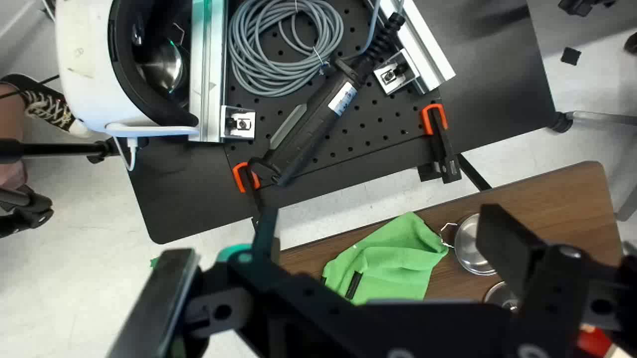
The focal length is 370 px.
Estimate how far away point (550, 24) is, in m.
1.35
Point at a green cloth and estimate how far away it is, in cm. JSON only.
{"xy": [394, 256], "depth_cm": 59.0}
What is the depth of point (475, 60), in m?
0.55
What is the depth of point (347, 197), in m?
1.36
